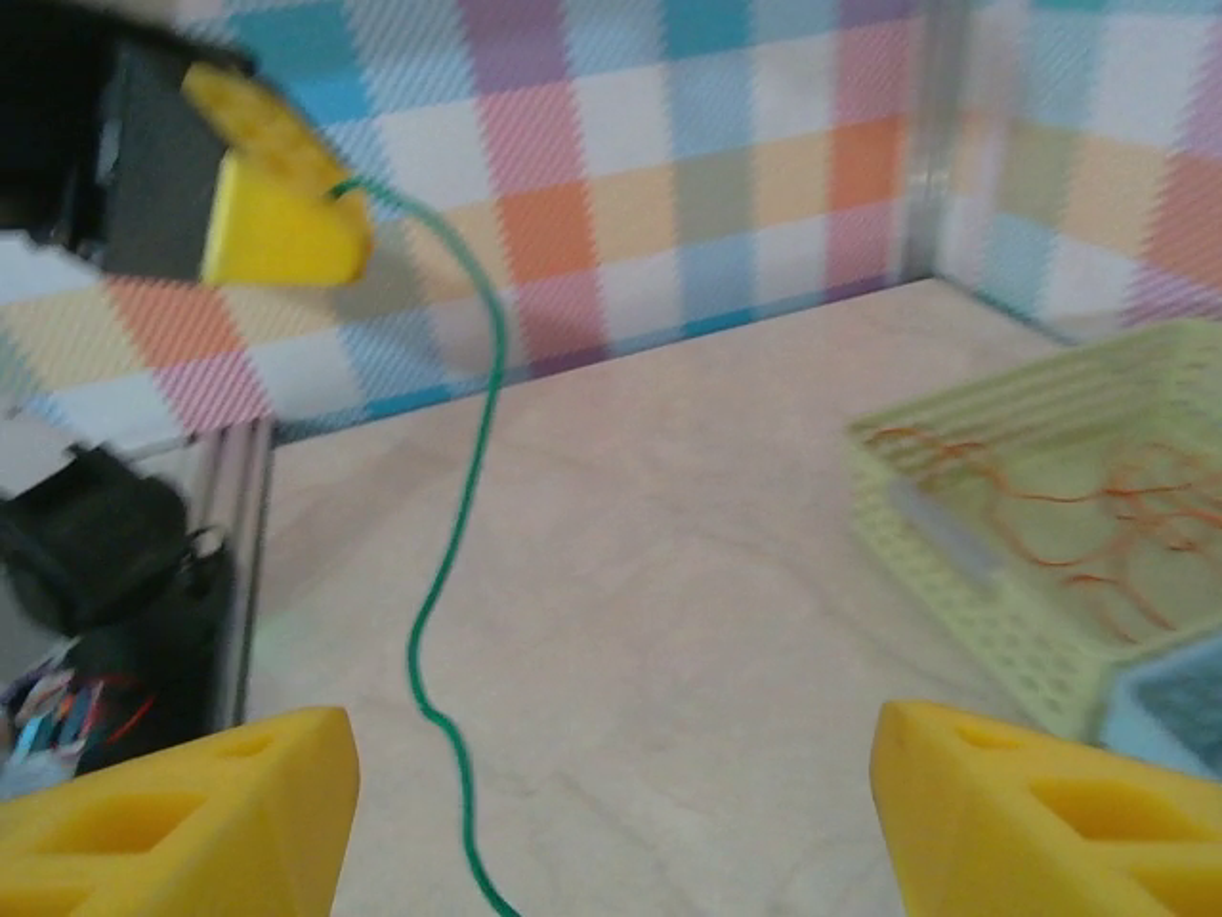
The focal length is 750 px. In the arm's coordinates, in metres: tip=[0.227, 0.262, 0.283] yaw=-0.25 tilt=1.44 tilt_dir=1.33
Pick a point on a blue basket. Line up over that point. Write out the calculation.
Blue basket: at (1186, 717)
Where the gripper would land: below the image
Gap right in the image ≈ 0.236 m
Gap up in the image ≈ 0.152 m
Image right, in the arm's axes = (cos(yaw), sin(yaw)) = (cos(-0.25), sin(-0.25)) = (0.969, -0.247)
Image up, in the arm's axes = (-sin(yaw), cos(yaw)) = (0.247, 0.969)
Move = gap right × image right + gap up × image up = 0.236 × (0.969, -0.247) + 0.152 × (0.247, 0.969) = (0.266, 0.089) m
Target = tip + move = (0.227, 0.262) + (0.266, 0.089) = (0.493, 0.351) m
Distance to move = √(0.266² + 0.089²) = 0.280 m
Lined up before moving (within 0.02 m)? 0.280 ≥ 0.02, so no
